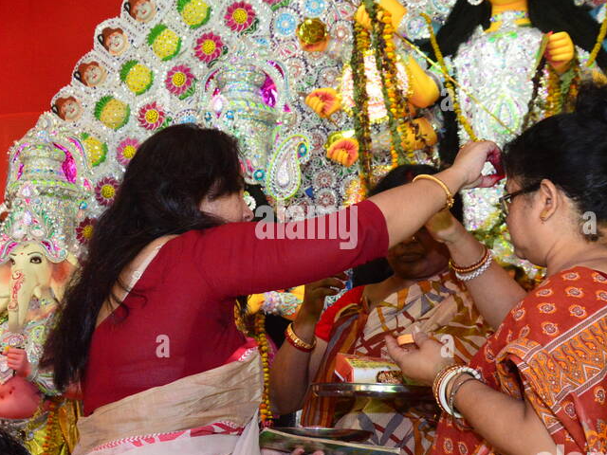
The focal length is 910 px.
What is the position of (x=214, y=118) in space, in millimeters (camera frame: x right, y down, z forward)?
(-398, -485, 4125)

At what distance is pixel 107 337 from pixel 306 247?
43cm

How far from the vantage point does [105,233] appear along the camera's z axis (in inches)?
71.7

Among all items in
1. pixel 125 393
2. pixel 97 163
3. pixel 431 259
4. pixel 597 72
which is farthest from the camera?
pixel 97 163

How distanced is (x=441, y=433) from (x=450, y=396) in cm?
21

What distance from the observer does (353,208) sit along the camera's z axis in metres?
1.67

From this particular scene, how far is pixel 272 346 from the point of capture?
3.44 m

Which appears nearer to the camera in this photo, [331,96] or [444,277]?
[444,277]

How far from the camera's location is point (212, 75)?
4.24 m

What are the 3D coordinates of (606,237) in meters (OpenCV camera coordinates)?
(0.60, 0.02, 1.82)

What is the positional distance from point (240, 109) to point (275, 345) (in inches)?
41.7

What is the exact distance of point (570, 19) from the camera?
11.9 ft

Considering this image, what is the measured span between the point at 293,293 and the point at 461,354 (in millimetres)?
1417

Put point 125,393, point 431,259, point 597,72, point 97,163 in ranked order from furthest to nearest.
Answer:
point 97,163 → point 597,72 → point 431,259 → point 125,393

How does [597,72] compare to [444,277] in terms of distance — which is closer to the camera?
[444,277]

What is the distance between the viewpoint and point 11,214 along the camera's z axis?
4226 millimetres

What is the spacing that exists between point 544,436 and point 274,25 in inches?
119

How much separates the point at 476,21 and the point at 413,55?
283 mm

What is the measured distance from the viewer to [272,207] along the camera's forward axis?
3.94 metres

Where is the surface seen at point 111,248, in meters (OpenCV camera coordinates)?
(-0.37, 0.04, 1.78)

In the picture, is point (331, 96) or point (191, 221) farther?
point (331, 96)

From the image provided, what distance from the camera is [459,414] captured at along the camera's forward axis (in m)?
1.69

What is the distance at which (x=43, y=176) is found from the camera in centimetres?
425
